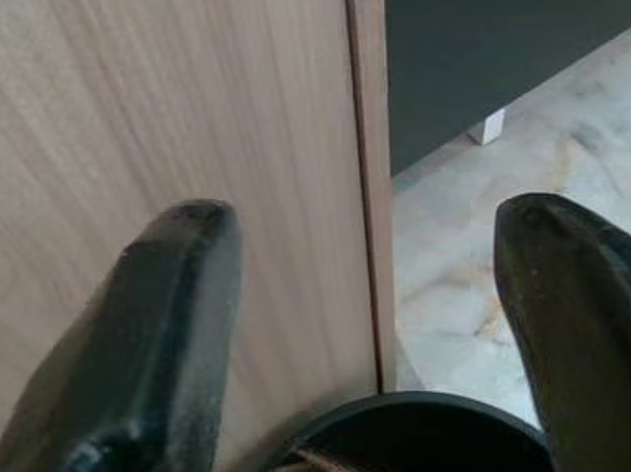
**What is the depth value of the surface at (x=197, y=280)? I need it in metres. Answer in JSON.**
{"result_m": 0.074}

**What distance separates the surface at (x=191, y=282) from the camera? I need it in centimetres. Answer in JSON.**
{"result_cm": 7.3}

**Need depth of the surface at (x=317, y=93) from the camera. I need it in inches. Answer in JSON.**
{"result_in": 11.7}

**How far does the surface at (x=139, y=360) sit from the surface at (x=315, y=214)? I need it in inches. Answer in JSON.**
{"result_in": 12.0}

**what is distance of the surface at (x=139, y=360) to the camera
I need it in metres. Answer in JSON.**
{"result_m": 0.063}

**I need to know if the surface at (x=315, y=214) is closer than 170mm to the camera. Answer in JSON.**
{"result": false}

